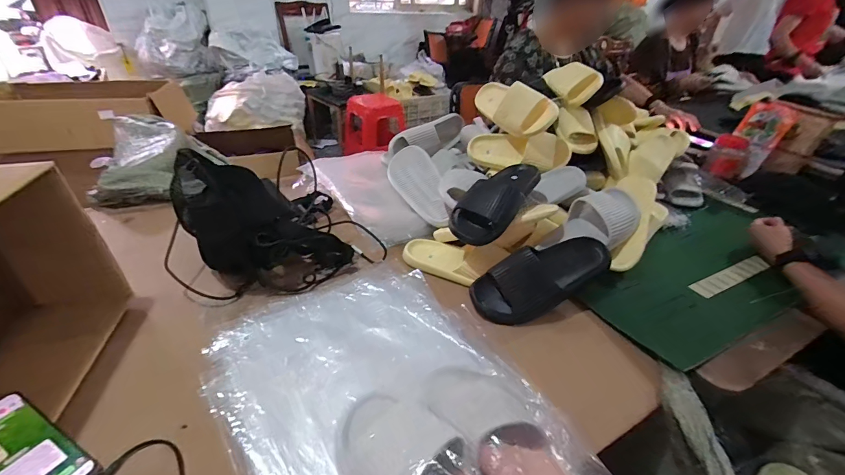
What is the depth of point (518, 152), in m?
0.892
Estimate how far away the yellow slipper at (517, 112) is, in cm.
93.1
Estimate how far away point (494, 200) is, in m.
0.712
